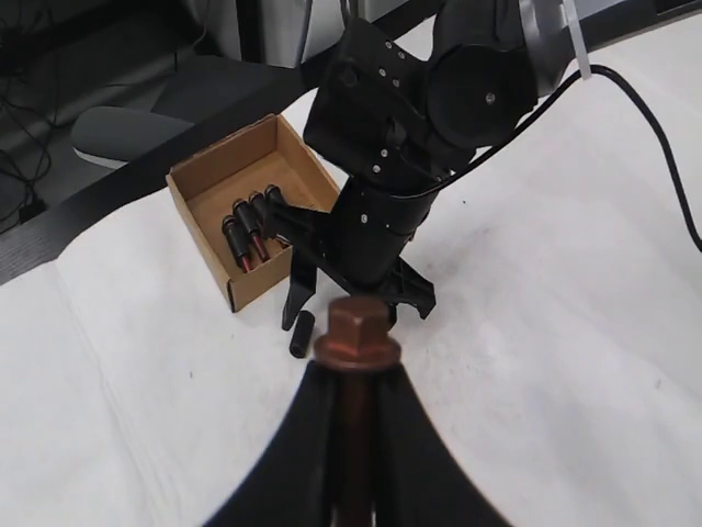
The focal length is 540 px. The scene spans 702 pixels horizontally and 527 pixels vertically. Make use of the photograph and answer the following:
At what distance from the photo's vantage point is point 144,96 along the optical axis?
1.643m

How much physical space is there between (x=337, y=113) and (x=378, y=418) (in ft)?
0.680

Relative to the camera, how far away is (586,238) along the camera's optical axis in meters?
0.531

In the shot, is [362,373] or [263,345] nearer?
[362,373]

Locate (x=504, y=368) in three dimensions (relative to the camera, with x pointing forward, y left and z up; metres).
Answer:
(0.443, -0.124, -0.104)

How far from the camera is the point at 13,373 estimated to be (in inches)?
17.53

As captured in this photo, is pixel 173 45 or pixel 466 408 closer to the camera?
pixel 466 408

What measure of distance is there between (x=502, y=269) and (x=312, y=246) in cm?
22.1

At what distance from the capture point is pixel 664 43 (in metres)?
0.699

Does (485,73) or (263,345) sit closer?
(485,73)

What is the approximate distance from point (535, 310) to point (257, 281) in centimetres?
24.6

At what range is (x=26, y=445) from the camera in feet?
1.331

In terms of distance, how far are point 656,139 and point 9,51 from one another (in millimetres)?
1778

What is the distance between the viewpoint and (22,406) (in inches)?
16.79

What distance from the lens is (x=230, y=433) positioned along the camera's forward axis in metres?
0.411

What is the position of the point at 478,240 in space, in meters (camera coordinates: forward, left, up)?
(0.530, -0.124, 0.000)

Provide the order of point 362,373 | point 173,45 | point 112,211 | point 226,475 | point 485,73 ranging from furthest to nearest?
point 173,45 → point 112,211 → point 226,475 → point 485,73 → point 362,373

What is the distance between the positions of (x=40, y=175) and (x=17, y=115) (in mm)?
282

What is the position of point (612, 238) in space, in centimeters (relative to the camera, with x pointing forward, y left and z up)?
(53.0, -25.3, 0.2)

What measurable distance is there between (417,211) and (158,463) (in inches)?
10.42

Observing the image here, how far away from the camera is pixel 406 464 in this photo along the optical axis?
83mm

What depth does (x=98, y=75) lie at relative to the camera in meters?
1.704

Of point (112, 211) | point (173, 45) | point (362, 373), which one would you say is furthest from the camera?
point (173, 45)
